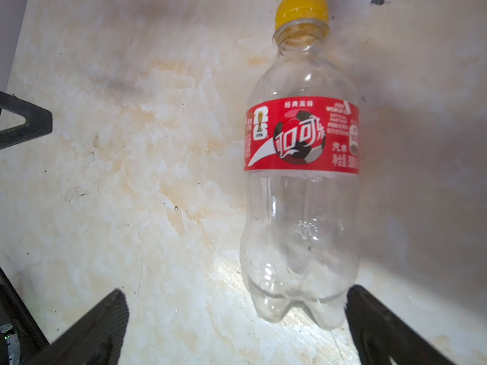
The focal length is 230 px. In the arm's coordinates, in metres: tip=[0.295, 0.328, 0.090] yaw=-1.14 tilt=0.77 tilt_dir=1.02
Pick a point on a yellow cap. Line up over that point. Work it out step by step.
Yellow cap: pixel (304, 3)
Where the gripper would land: (284, 260)
Offset right in the image ~ 0.031 m
Offset up in the image ~ 0.138 m
Image right, in the arm's axes = (cos(yaw), sin(yaw)) = (cos(-1.14), sin(-1.14)) = (0.418, -0.909)
Image up, in the arm's axes = (-sin(yaw), cos(yaw)) = (0.909, 0.418)
Move = offset right * image right + offset up * image up = 0.031 * (0.418, -0.909) + 0.138 * (0.909, 0.418) = (0.138, 0.030) m
Target = tip + move = (0.295, 0.328) + (0.138, 0.030) = (0.433, 0.358) m
Length of the move = sqrt(0.138**2 + 0.030**2) = 0.141 m
Lined up before the move (within 0.02 m)? 0.141 >= 0.02, so no
